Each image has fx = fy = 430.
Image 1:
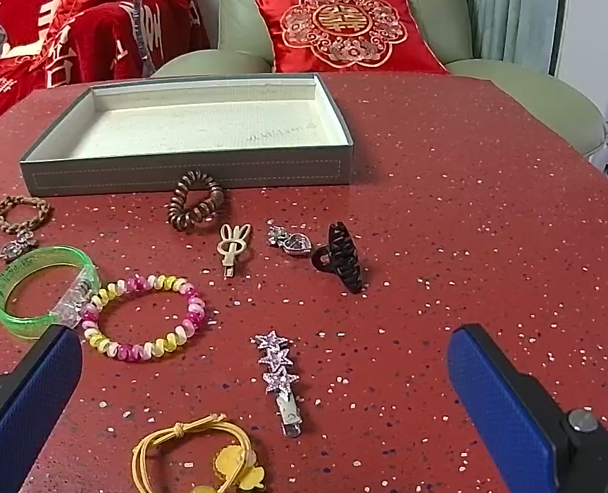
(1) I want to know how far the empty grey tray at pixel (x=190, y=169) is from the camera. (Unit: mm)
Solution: In this image, the depth of the empty grey tray at pixel (x=190, y=169) is roughly 336 millimeters.
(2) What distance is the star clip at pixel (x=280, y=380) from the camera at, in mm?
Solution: The distance from the camera to the star clip at pixel (x=280, y=380) comes out to 202 millimeters.
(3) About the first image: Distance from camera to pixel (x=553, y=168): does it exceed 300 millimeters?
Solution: Yes
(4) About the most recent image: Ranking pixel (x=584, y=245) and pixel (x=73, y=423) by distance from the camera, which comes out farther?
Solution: Of the two, pixel (x=584, y=245) and pixel (x=73, y=423), the farther is pixel (x=584, y=245).
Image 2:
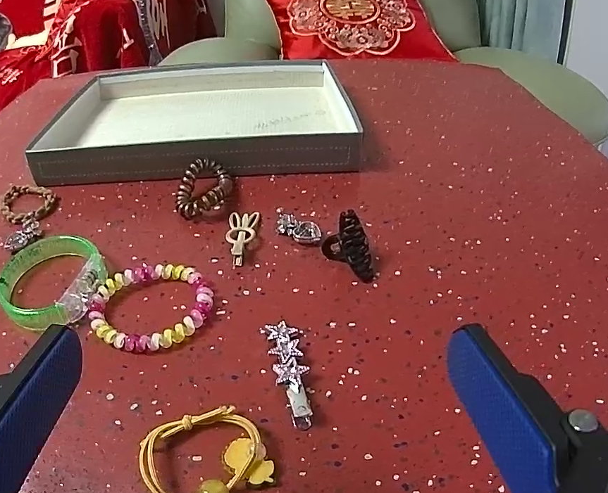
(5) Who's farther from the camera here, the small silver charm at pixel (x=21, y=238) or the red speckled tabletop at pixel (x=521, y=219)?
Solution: Measured from the camera, the farther of the small silver charm at pixel (x=21, y=238) and the red speckled tabletop at pixel (x=521, y=219) is the red speckled tabletop.
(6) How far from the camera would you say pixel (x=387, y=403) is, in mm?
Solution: Seen from the camera, pixel (x=387, y=403) lies at a depth of 197 millimeters.
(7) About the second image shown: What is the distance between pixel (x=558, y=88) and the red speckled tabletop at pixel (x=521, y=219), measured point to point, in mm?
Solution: As the crow flies, pixel (x=558, y=88) to the red speckled tabletop at pixel (x=521, y=219) is 630 millimeters.
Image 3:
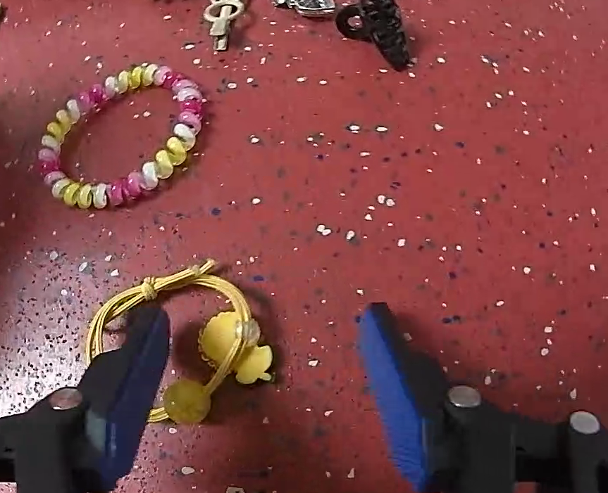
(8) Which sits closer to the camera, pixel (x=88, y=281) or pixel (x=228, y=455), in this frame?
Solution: Of pixel (x=88, y=281) and pixel (x=228, y=455), the shallower in depth is pixel (x=228, y=455).
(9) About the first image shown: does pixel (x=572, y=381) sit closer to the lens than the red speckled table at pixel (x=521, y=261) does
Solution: Yes
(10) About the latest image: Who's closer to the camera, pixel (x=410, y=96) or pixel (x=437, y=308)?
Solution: Of pixel (x=410, y=96) and pixel (x=437, y=308), the shallower in depth is pixel (x=437, y=308).
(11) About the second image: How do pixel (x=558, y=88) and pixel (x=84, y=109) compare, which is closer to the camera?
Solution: Comparing pixel (x=558, y=88) and pixel (x=84, y=109), the smaller distance from the camera belongs to pixel (x=84, y=109).
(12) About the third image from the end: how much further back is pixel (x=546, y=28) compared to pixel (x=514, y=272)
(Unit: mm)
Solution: Pixel (x=546, y=28) is farther from the camera than pixel (x=514, y=272) by 693 millimeters.
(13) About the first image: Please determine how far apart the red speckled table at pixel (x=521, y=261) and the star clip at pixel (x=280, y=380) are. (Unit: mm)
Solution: The distance from the red speckled table at pixel (x=521, y=261) to the star clip at pixel (x=280, y=380) is 198 millimeters.
